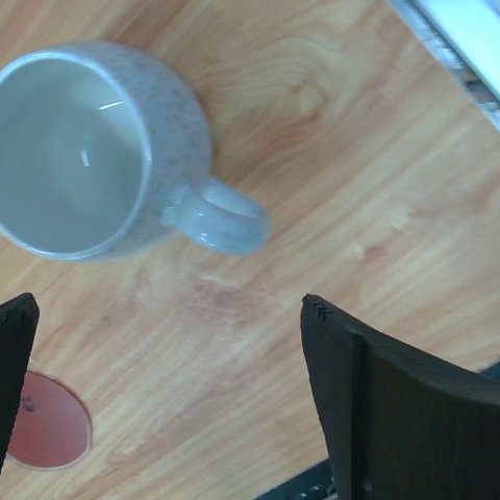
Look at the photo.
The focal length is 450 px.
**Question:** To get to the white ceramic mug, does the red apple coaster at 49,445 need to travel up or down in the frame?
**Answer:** Up.

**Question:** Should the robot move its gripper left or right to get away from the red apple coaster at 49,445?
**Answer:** Right.

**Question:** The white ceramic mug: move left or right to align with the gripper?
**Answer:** Right.

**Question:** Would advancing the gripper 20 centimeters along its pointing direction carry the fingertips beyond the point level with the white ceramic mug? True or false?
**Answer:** True.

